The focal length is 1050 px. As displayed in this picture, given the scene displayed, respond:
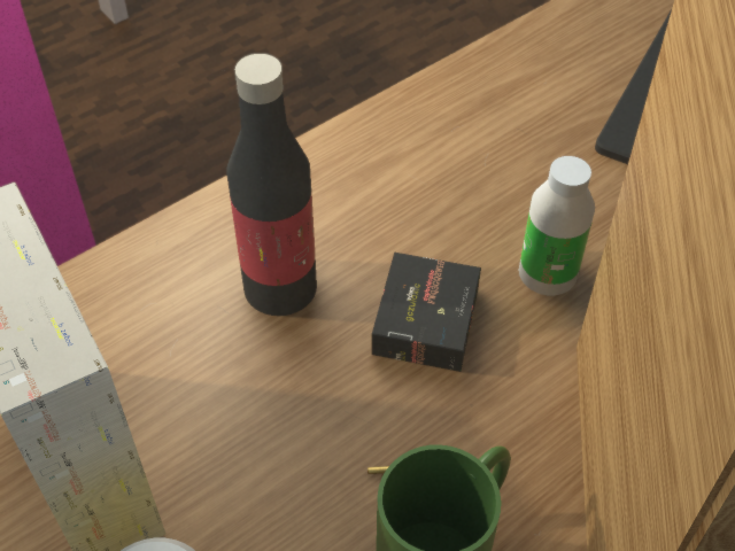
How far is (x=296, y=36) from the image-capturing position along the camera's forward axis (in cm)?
247.9

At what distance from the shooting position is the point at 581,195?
78.2cm

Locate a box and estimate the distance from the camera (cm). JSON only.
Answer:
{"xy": [426, 311], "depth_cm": 81.0}

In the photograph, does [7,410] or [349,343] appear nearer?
[7,410]

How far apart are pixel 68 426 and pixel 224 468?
19.7 cm

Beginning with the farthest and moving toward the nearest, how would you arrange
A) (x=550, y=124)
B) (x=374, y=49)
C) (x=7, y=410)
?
(x=374, y=49), (x=550, y=124), (x=7, y=410)

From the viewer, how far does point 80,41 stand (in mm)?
2464

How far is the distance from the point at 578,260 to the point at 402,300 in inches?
5.65

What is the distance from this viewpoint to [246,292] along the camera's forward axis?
2.763 ft

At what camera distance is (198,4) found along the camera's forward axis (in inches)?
100.51

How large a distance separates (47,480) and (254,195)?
24.0 cm

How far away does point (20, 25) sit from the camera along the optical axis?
5.226ft

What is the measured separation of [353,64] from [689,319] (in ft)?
6.55

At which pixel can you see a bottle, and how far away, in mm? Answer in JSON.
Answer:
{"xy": [557, 229], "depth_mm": 793}

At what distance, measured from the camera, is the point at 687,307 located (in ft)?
1.63

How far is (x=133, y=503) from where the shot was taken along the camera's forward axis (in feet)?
2.21

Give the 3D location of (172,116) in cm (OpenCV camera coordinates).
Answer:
(-42.8, -34.9, 230.9)

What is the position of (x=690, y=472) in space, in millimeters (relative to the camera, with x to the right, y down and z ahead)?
(146, 89, 474)

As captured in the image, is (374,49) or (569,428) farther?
(374,49)
